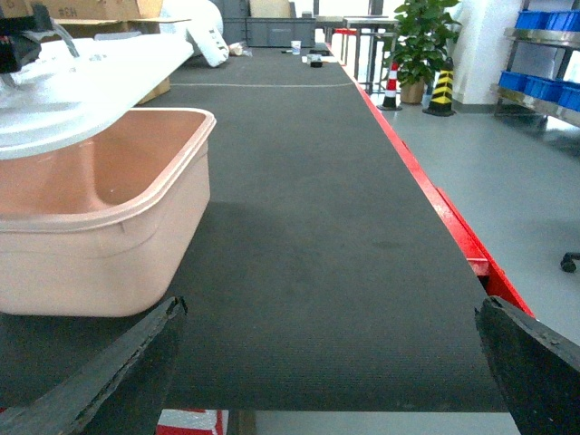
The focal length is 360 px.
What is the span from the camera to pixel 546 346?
0.075 m

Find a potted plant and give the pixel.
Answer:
(422, 41)

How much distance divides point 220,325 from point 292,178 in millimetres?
384

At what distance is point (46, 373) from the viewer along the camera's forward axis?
336mm

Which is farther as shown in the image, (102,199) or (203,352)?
(102,199)

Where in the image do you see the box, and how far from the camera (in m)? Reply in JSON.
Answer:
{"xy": [100, 255], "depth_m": 0.311}

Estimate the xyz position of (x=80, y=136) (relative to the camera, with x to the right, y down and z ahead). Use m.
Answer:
(-0.162, -0.067, 0.272)

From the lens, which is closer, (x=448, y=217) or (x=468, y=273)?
(x=468, y=273)

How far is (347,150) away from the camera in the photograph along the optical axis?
0.833m

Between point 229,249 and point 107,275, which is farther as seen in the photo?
point 229,249

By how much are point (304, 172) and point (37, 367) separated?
0.520 metres

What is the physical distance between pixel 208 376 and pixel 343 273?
0.197 meters

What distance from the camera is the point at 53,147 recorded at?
0.260 metres

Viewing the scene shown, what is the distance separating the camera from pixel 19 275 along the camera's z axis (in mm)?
329

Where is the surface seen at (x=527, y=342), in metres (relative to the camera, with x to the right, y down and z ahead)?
(0.051, 0.025, 0.078)

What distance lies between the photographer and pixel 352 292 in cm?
42.1

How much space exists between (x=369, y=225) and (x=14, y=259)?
0.427m

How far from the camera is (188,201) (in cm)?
45.1

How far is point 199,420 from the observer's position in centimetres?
87.5
